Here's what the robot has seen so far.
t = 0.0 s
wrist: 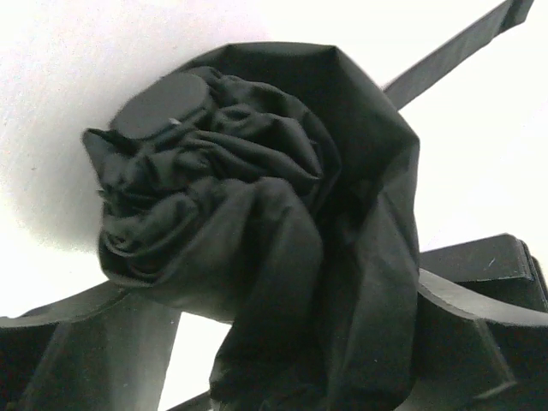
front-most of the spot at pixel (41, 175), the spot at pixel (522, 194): spot at pixel (41, 175)
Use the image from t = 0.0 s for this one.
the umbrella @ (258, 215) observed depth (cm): 8.2
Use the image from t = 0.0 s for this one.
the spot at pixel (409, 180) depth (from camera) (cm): 8.6
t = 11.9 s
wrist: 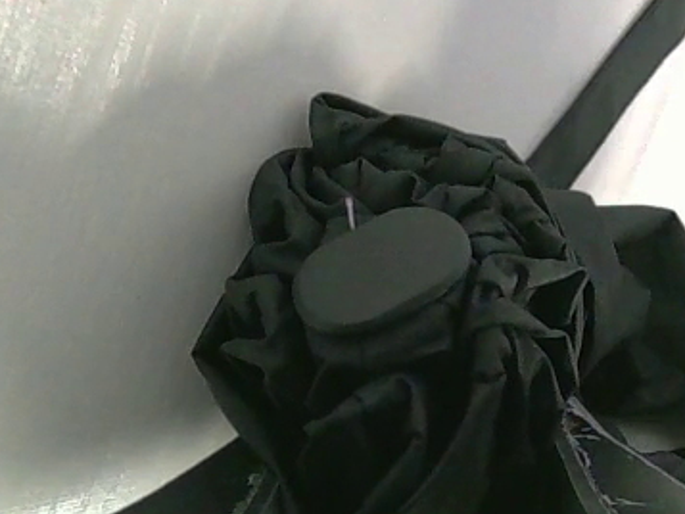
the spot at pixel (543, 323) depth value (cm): 10.8
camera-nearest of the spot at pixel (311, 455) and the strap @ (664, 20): spot at pixel (311, 455)
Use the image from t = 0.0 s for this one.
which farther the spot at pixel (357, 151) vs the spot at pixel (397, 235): spot at pixel (357, 151)
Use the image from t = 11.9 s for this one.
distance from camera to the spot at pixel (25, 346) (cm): 10.0
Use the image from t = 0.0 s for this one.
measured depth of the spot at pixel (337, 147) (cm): 10.4
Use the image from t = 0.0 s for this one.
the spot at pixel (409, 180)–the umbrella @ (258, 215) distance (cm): 4.0
